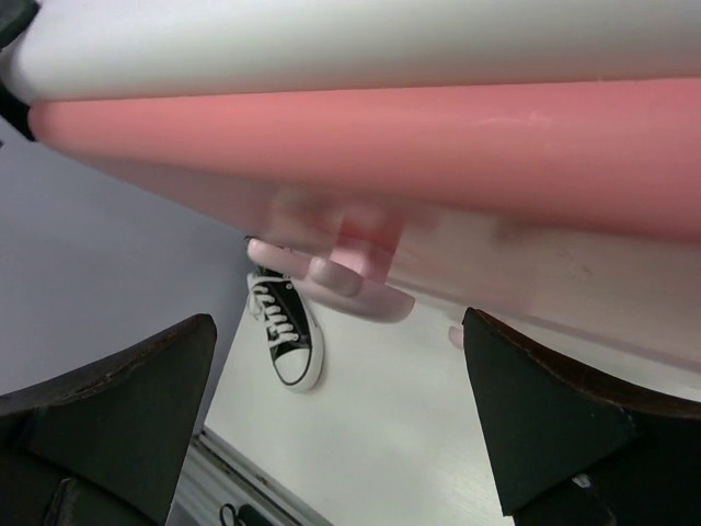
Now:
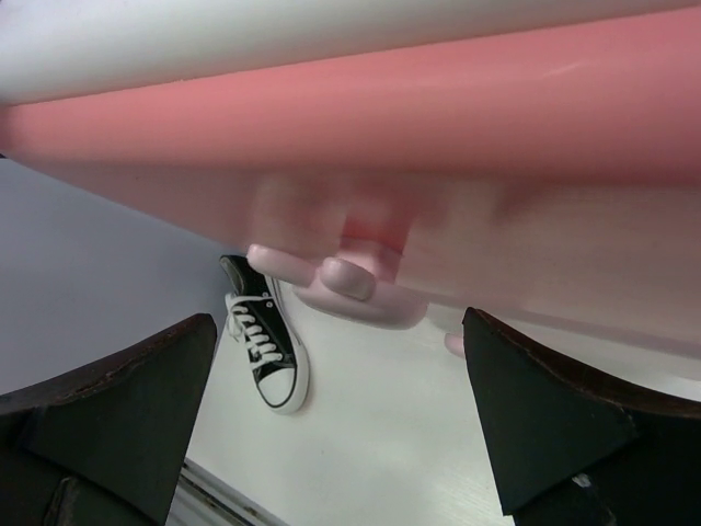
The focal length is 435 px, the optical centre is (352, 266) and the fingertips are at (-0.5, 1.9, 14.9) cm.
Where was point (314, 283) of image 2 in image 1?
[307, 277]
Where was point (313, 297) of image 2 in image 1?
[306, 289]
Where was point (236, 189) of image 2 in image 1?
[247, 190]
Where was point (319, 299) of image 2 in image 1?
[311, 292]
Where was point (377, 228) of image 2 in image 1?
[369, 230]
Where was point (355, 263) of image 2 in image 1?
[341, 262]
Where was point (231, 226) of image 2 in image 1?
[248, 218]
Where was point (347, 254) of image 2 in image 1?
[341, 252]
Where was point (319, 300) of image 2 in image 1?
[311, 293]
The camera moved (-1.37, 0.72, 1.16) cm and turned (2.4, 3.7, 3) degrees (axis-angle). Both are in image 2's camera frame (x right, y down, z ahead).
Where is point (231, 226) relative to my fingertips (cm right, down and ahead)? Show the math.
Same point in image 1: (248, 218)
Lens distortion: small
Corrected for the turn = (248, 218) rotated by (-2.4, -3.7, -3) degrees = (216, 242)
Parallax in y = 242 − 226 = 16 px
Pixels from centre = 242 − 266 = -24 px
Depth = (focal length × move down − pixels from centre × move ahead) / parallax = (435 × 0.72 − (-24) × 1.16) / 16 = (313.2 − (-27.84)) / 16 = 341.04 / 16 = 21.3 cm
Right of the camera = (x − centre x) × depth / focal length = (231 − 352) × 21.3 / 435 = -5.9 cm
Down from the camera = (y − centre y) × depth / focal length = (226 − 266) × 21.3 / 435 = -2.0 cm
Offset = (right, down, depth) − fingertips = (-5.9, -2.0, 21.3) − (-0.5, 1.9, 14.9) = (-5.4, -3.9, 6.4) cm
Would closing now pinch that exact spot? no
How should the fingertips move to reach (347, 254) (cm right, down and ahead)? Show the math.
Same point in image 1: (341, 252)
Lens distortion: small
Corrected for the turn = (341, 252) rotated by (-2.4, -3.7, -3) degrees = (313, 272)
Parallax in x = 313 − 347 = -34 px
Pixels from centre = 313 − 352 = -39 px
Depth = (focal length × move right − pixels from centre × move ahead) / parallax = (435 × (-1.37) − (-39) × 1.16) / (-34) = (-595.95 − (-45.24)) / (-34) = -550.71 / (-34) = 16.2 cm
Right of the camera = (x − centre x) × depth / focal length = (347 − 352) × 16.2 / 435 = -0.2 cm
Down from the camera = (y − centre y) × depth / focal length = (254 − 266) × 16.2 / 435 = -0.4 cm
Offset = (right, down, depth) − fingertips = (-0.2, -0.4, 16.2) − (-0.5, 1.9, 14.9) = (0.3, -2.3, 1.3) cm
Would closing now pinch that exact spot? no
